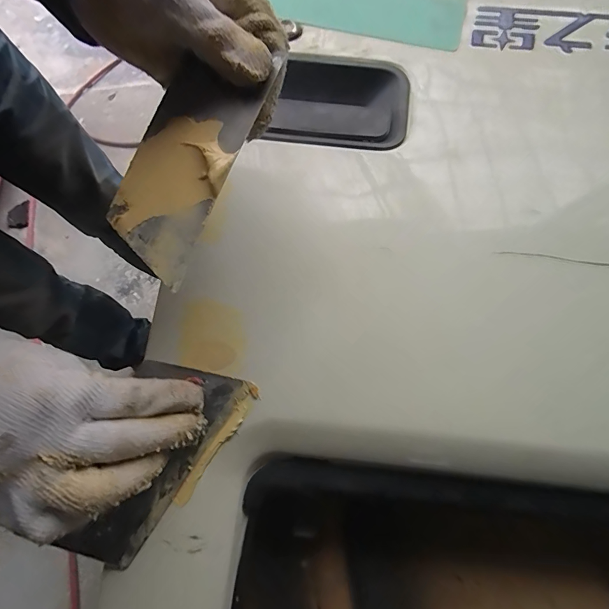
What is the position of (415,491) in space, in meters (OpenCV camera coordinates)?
(0.081, 0.138, 0.268)

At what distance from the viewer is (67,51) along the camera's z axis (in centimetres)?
150.2

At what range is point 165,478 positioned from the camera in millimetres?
250

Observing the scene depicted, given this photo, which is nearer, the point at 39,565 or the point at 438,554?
the point at 438,554

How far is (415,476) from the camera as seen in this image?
0.269 m

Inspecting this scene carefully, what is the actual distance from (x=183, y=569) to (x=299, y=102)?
383mm

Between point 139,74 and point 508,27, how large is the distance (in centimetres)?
146.9

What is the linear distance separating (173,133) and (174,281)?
91mm

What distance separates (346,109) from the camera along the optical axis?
33.6 centimetres

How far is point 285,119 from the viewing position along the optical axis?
32.6cm

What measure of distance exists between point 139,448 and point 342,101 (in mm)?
331

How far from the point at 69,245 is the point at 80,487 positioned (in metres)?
1.257

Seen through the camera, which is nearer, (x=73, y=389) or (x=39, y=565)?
(x=73, y=389)

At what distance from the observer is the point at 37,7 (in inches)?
60.99

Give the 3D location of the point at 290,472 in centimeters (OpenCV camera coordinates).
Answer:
(-1.0, 12.8, 27.7)

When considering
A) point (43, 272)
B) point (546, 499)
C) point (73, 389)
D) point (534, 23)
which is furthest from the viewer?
point (43, 272)

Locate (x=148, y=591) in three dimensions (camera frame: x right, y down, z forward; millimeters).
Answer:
(-106, 194, 246)

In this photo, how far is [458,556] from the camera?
1.065ft

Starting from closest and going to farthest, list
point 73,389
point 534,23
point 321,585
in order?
point 73,389, point 321,585, point 534,23

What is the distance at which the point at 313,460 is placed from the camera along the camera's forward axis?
10.94 inches

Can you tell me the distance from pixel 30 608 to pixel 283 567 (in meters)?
0.947

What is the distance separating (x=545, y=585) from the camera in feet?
1.025

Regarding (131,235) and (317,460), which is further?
(317,460)
